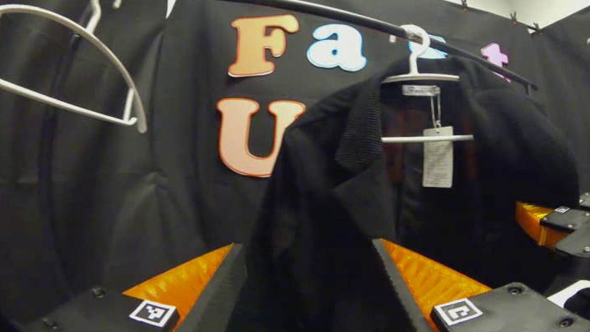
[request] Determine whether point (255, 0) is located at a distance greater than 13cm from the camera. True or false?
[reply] True.
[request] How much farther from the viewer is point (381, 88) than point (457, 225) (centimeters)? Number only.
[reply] 5.4
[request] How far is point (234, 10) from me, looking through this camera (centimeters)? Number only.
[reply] 94.0
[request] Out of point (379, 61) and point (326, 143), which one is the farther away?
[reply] point (379, 61)
